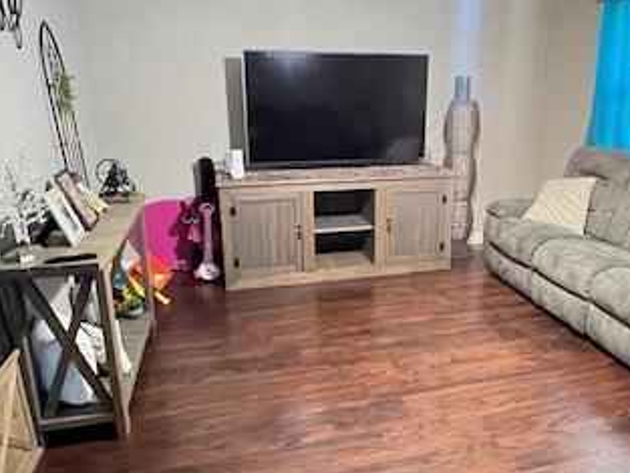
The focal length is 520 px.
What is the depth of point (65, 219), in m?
2.11
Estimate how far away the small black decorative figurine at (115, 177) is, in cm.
297.5
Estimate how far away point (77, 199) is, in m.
2.36
